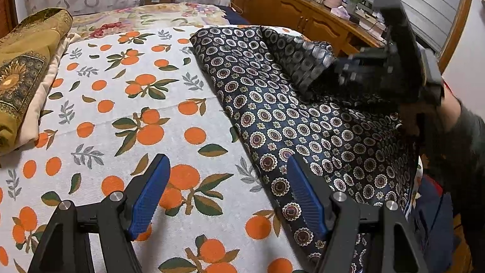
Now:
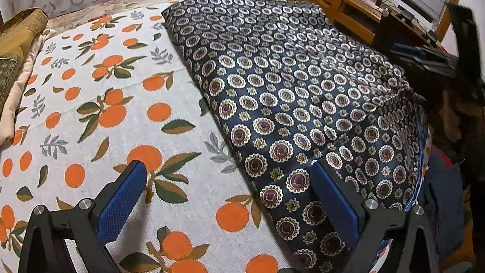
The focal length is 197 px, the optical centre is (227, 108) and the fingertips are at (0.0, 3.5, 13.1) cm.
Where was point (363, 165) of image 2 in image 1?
[361, 190]
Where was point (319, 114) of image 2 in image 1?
[329, 147]
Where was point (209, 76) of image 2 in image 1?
[241, 109]
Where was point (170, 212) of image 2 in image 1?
[207, 223]
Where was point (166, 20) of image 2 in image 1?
[195, 47]
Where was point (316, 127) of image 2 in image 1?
[326, 158]
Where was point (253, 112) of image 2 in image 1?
[278, 143]
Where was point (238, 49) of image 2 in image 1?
[263, 85]
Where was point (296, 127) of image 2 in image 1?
[312, 157]
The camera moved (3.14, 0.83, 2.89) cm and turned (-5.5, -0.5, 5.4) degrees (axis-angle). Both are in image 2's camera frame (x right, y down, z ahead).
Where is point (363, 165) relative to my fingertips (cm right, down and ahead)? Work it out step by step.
Match in image 1: (361, 190)
Lens distortion: too large to triangulate
Estimated depth ≈ 12.9 cm
Right of the camera ≈ 11.2 cm
Down from the camera ≈ 4.7 cm
Offset = (right, down, depth) - fingertips = (11.2, 4.7, 12.9) - (0.0, 3.5, 13.1) = (11.2, 1.2, -0.2) cm
Would the fingertips close on that exact spot? no
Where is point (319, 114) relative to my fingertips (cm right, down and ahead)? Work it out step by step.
Match in image 1: (329, 147)
Lens distortion: too large to triangulate
Estimated depth ≈ 16.2 cm
Right of the camera ≈ 8.2 cm
Down from the camera ≈ 0.5 cm
Offset = (right, down, depth) - fingertips = (8.2, 0.5, 16.2) - (0.0, 3.5, 13.1) = (8.2, -3.0, 3.1) cm
Would the fingertips close on that exact spot? no
